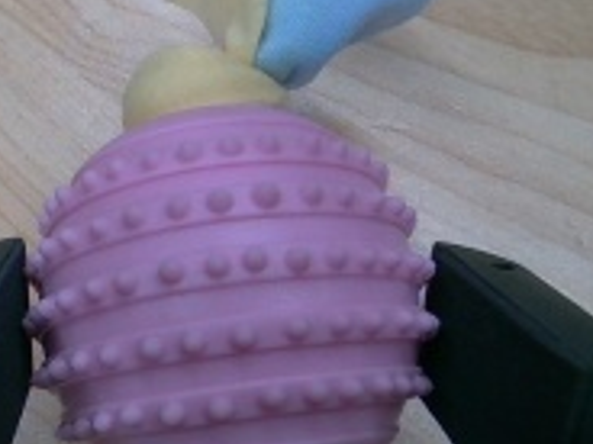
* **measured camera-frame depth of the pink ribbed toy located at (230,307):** 7.2 centimetres
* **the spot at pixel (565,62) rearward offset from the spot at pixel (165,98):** 6.7 centimetres
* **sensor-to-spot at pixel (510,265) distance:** 9.5 centimetres
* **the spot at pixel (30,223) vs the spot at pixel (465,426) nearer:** the spot at pixel (465,426)
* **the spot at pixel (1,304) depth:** 7.8 centimetres
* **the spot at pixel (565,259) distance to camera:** 14.1 centimetres
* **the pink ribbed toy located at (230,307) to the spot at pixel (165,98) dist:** 3.4 centimetres
